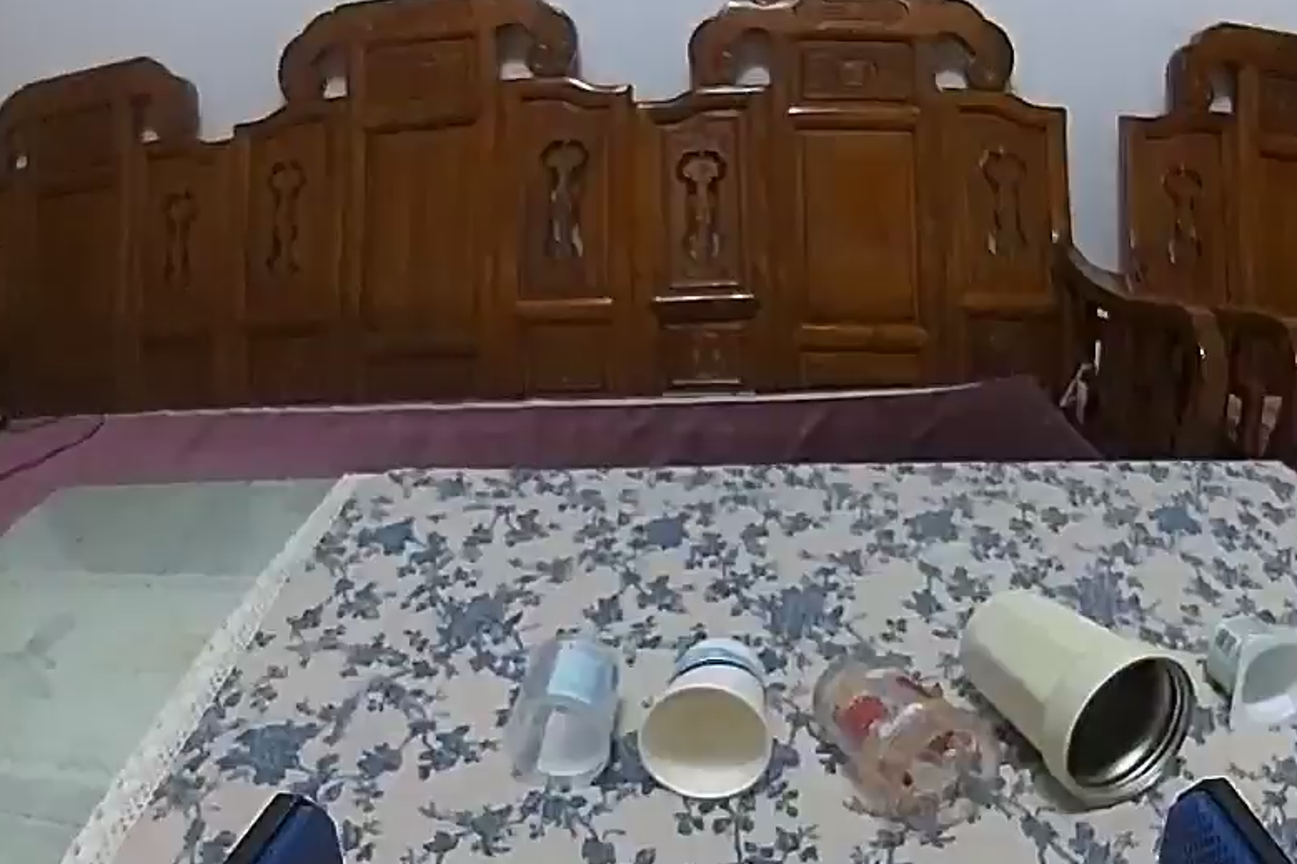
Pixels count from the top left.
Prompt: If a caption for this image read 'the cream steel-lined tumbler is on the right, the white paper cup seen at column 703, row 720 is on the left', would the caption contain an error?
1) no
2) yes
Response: 1

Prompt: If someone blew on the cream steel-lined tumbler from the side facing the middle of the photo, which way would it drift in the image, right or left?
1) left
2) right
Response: 2

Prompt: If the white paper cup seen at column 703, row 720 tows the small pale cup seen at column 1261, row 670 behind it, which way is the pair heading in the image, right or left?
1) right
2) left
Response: 2

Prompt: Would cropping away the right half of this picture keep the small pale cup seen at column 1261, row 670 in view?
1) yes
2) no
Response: 2

